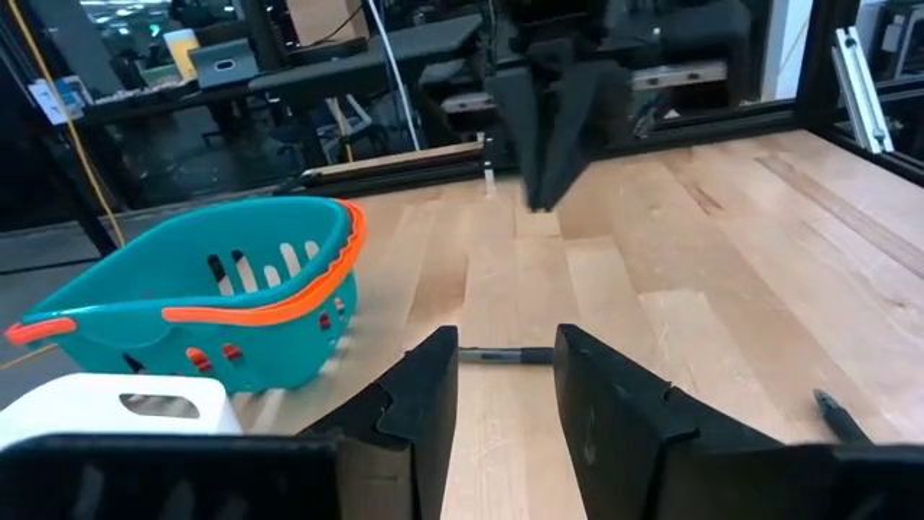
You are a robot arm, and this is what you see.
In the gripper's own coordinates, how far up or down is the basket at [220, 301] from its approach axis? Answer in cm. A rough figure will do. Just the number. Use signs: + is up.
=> -6
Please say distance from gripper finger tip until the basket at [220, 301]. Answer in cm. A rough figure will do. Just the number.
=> 24
